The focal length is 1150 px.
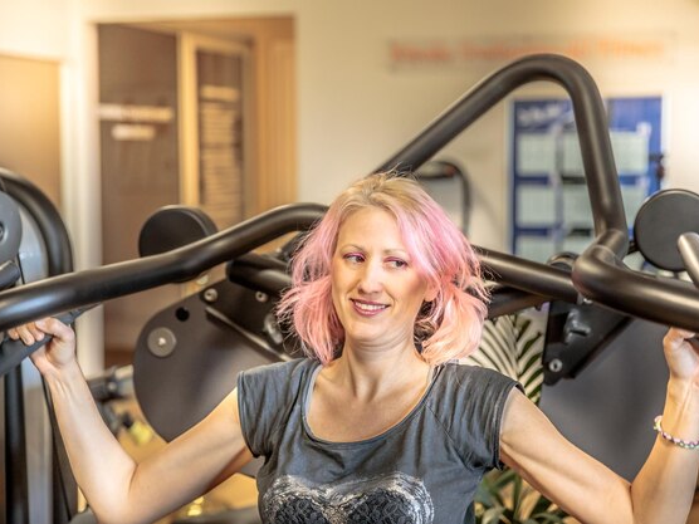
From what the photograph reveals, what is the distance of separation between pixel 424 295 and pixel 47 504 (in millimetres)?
1035

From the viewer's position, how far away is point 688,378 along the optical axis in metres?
1.40

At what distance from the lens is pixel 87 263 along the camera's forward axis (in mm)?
6974

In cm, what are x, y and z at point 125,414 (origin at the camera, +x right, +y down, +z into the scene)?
(-52, 35, 265)

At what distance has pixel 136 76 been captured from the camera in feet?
23.4

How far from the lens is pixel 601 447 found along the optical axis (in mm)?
2100

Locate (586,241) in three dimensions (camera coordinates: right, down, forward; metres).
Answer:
(1.23, -0.10, 5.95)

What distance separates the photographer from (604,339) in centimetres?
210

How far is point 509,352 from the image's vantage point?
2608mm

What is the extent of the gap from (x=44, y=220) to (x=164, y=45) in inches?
203

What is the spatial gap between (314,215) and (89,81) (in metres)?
5.11

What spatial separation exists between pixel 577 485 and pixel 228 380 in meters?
0.94

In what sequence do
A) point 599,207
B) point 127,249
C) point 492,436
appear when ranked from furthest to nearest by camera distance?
1. point 127,249
2. point 599,207
3. point 492,436

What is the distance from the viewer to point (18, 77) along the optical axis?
6.25 metres

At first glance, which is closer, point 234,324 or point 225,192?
point 234,324

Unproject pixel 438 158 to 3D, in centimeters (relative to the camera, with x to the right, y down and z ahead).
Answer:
(47, -55, 608)

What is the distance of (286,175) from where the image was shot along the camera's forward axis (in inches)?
349

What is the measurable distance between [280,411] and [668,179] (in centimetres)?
444

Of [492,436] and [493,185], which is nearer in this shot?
[492,436]

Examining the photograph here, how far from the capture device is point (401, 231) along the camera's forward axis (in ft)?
5.43

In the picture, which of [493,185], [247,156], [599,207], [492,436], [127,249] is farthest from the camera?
[247,156]

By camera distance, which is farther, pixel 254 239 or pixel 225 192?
pixel 225 192

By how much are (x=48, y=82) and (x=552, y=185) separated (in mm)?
2939
